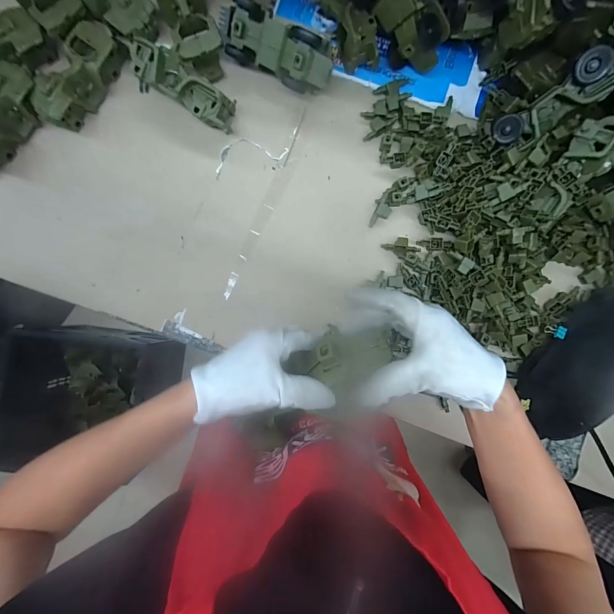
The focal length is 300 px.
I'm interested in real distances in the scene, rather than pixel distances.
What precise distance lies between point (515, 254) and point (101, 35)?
794 millimetres

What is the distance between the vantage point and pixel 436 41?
0.498 metres

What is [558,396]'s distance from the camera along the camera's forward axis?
494mm

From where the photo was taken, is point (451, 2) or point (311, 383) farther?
point (451, 2)

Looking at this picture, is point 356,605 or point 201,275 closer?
point 356,605

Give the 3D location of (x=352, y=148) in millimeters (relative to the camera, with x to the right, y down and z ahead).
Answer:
(86, -295, 568)

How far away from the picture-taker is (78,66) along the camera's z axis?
0.516 metres

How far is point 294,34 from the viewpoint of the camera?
19.32 inches

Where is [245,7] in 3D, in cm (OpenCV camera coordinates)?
(-9.9, -48.0, 48.7)

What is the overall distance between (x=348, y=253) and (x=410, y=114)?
27.1cm

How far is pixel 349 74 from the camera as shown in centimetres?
56.2

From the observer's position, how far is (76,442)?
261 millimetres

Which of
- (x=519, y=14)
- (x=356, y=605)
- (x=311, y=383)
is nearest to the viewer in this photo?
(x=356, y=605)

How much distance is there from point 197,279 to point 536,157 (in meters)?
0.603

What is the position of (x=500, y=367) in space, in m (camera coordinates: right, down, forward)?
(0.163, 0.051, 0.256)

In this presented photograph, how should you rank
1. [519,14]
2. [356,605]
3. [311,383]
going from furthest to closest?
1. [519,14]
2. [311,383]
3. [356,605]

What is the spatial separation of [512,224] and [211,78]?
0.579 meters

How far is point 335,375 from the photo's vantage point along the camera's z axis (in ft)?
0.927

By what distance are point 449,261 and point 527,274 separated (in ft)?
0.446

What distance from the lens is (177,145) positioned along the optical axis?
0.556 metres

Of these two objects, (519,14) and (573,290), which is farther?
(573,290)

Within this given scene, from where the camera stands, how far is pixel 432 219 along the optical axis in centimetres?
53.4

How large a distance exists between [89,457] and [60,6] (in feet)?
2.365
